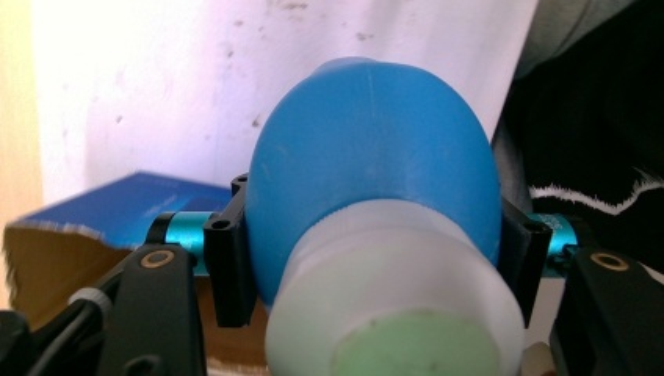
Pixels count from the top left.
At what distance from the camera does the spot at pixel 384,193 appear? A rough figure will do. 76 mm
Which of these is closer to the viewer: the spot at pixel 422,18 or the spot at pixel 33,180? The spot at pixel 422,18
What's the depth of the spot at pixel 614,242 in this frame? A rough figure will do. 420 mm
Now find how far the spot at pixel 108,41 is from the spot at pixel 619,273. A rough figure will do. 445 mm
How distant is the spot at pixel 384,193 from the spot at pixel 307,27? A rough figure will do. 317 mm
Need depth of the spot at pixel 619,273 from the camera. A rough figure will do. 70 mm
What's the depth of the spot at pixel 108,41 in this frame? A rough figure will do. 356 mm
